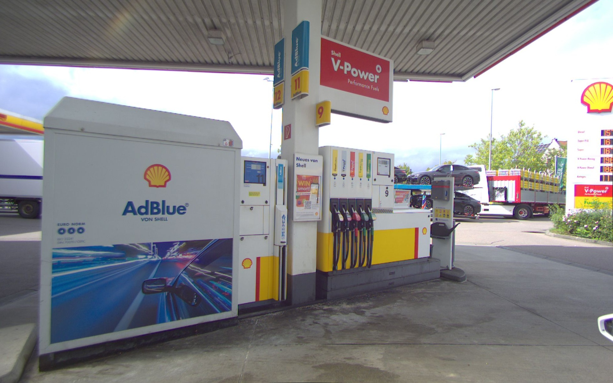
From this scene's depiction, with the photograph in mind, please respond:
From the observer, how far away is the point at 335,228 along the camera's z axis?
445 cm

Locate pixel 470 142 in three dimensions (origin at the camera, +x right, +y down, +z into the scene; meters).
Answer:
(36.44, -11.05, 71.02)

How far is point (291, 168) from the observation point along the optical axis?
162 inches

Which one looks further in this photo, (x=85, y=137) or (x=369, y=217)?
(x=369, y=217)

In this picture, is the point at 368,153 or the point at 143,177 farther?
the point at 368,153

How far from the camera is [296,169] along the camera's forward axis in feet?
13.7

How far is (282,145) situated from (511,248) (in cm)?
884

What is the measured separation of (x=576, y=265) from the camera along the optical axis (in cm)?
738

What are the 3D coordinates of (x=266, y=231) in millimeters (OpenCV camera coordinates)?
(-533, 455, 3988)

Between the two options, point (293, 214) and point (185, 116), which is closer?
point (185, 116)

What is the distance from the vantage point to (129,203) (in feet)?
9.90

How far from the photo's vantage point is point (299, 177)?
420 cm

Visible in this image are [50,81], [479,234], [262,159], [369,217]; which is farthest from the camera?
[479,234]

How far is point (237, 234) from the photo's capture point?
147 inches

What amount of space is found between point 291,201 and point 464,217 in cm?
2078

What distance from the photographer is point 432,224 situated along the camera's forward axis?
6.18 metres

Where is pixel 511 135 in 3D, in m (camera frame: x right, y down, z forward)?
(39.03, -10.87, 60.61)

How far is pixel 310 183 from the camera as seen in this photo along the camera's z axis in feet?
14.2

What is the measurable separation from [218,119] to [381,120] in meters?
2.89

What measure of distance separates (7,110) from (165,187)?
22.3 m

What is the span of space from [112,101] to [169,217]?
1174mm

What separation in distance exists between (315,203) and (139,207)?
2186 mm

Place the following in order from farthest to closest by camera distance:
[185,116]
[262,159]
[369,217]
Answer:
[369,217] > [262,159] > [185,116]
